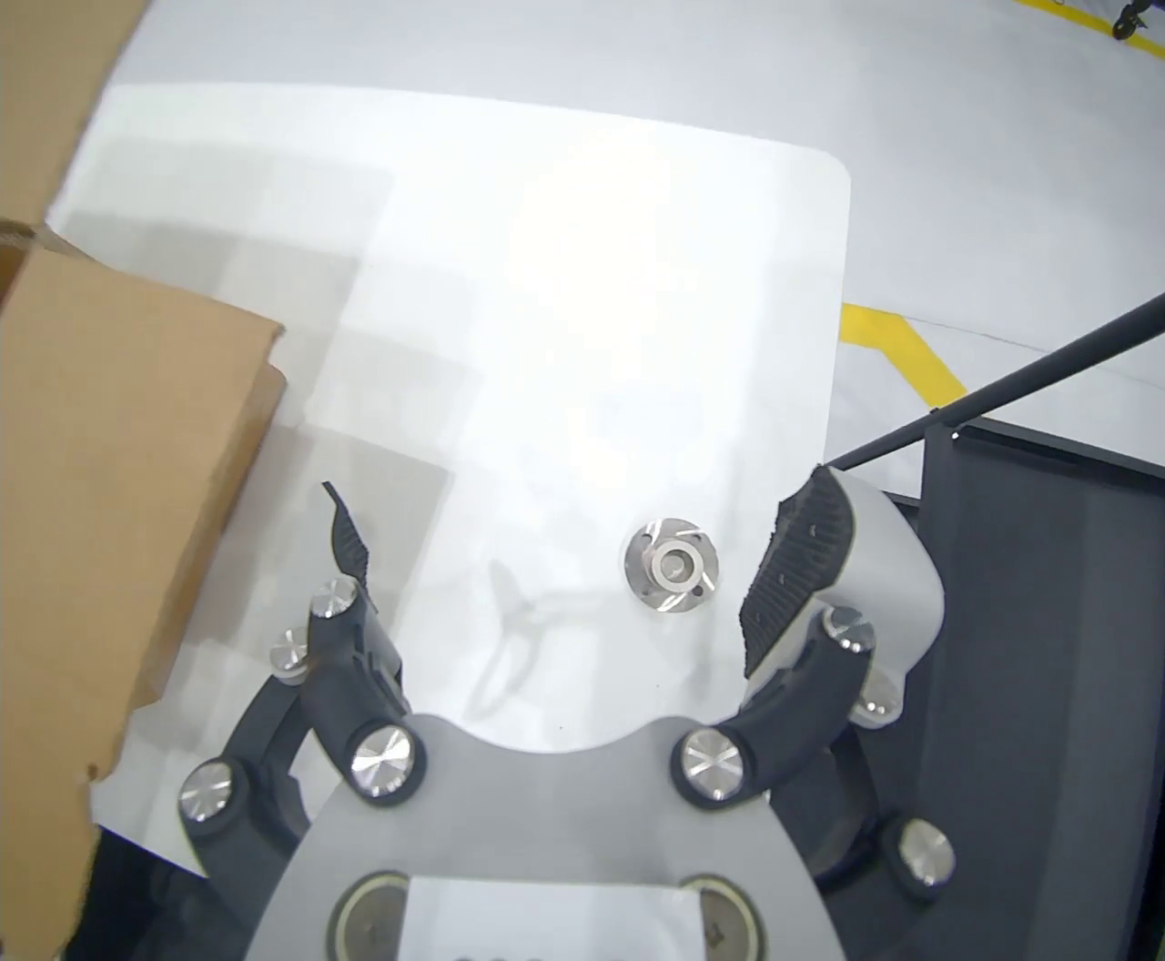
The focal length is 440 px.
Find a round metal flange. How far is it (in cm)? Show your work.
Pixel: (669, 559)
Edges: (656, 519), (686, 610)
Span in pixels = sqrt((686 - 656)^2 + (610 - 519)^2) = 96 px
Actual span ≈ 5.9 cm
Distance = focal length * actual span / span in pixels = 440 * 5.9 / 96 = 27.0 cm
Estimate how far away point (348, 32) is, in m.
1.25
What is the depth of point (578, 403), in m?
0.30
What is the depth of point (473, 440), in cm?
29.8
